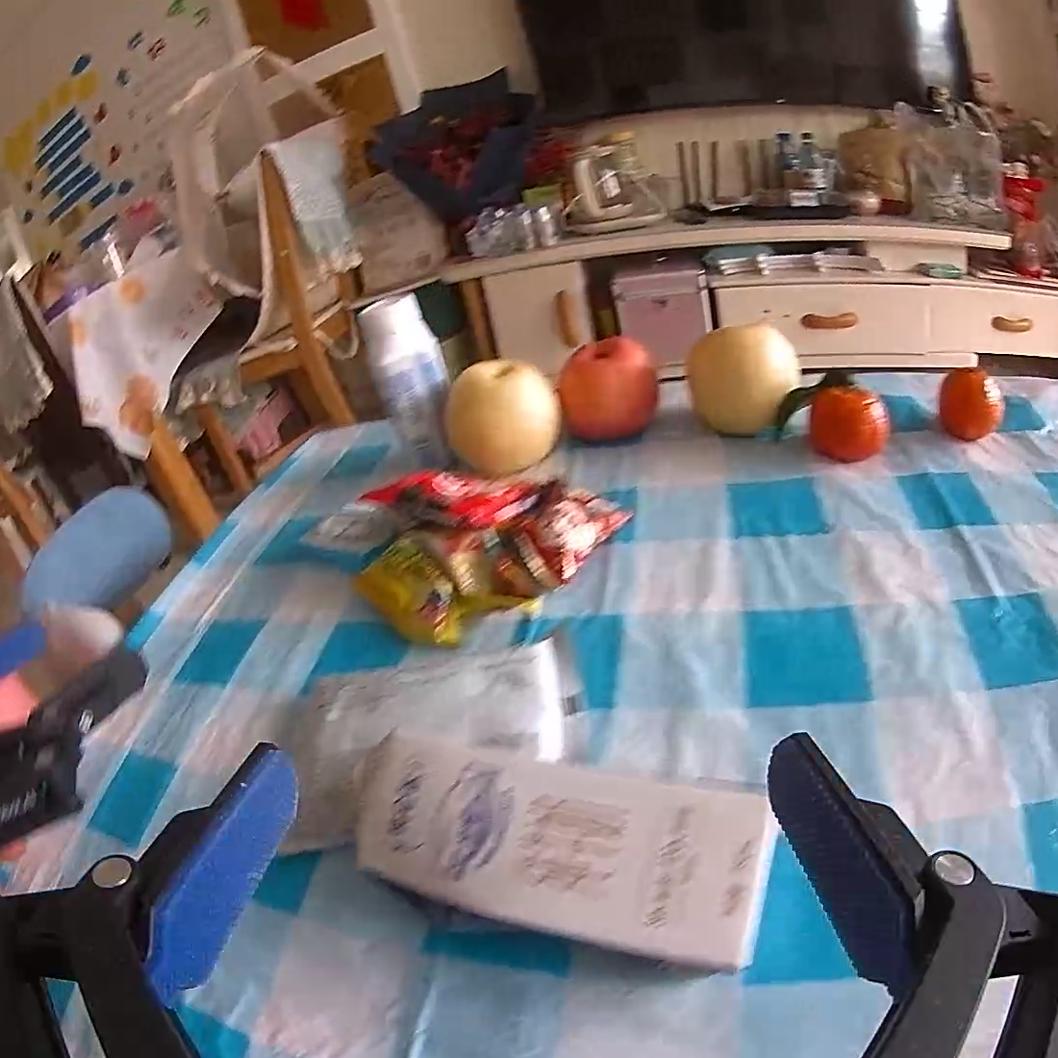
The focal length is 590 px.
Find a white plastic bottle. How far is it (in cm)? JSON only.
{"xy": [408, 370], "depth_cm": 39.4}
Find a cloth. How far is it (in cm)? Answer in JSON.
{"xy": [125, 340], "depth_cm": 105.3}
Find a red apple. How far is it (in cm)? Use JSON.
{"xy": [606, 384], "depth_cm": 38.8}
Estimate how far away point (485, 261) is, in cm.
126.0
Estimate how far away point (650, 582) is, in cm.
30.0
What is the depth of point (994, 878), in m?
0.138
